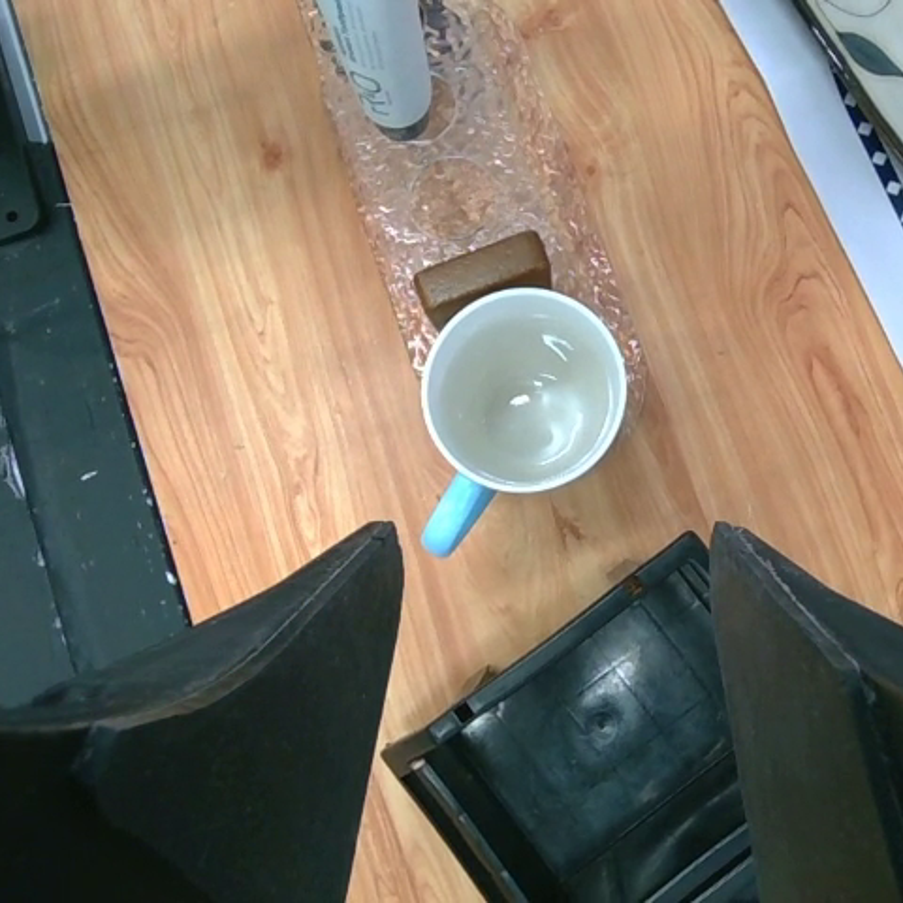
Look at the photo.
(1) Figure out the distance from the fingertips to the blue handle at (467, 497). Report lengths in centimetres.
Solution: Estimated at 17.9 centimeters.
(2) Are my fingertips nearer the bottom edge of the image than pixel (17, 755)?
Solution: No.
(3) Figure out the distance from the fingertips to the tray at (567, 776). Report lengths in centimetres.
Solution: Estimated at 29.8 centimeters.
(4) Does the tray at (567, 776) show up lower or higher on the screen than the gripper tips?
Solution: The tray at (567, 776) is lower in the image.
